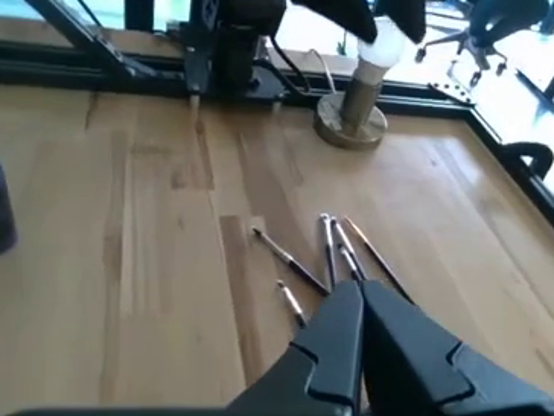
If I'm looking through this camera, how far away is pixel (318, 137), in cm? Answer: 63.1 centimeters
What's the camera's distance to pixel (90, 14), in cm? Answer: 73.2 centimeters
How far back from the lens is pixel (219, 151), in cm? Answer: 56.9 centimeters
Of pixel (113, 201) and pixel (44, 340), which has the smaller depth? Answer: pixel (44, 340)
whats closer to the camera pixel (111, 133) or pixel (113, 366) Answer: pixel (113, 366)
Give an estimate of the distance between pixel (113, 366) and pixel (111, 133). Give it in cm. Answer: 28.8 centimeters
